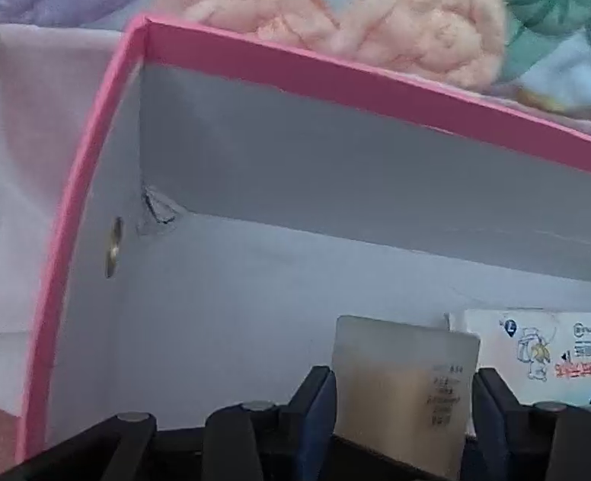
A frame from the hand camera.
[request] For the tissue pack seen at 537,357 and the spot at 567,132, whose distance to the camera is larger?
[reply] the tissue pack seen at 537,357
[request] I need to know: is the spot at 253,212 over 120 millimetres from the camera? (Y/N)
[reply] Y
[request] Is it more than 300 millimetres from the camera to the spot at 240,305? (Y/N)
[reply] N
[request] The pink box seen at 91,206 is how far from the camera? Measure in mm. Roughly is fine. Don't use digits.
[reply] one hundred thirteen millimetres
